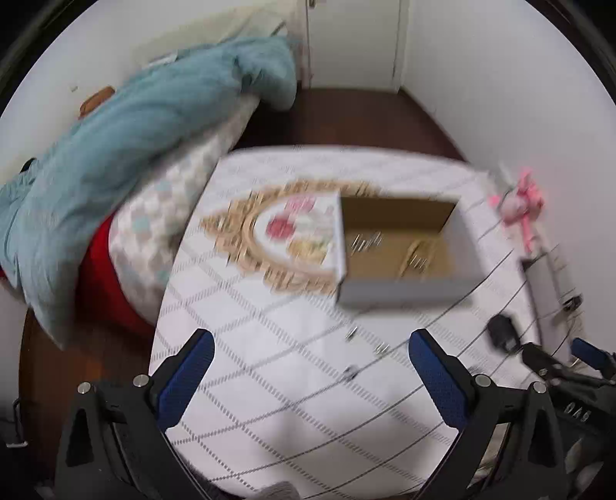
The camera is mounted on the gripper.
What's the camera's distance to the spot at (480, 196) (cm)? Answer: It's roughly 37.2 cm from the lens.
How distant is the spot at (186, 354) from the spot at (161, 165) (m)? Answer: Somewhere around 0.467 m.
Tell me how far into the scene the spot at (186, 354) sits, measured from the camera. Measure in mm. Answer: The spot at (186, 354) sits about 83 mm away.
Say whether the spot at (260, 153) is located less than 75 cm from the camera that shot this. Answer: yes
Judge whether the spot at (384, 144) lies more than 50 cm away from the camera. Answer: yes
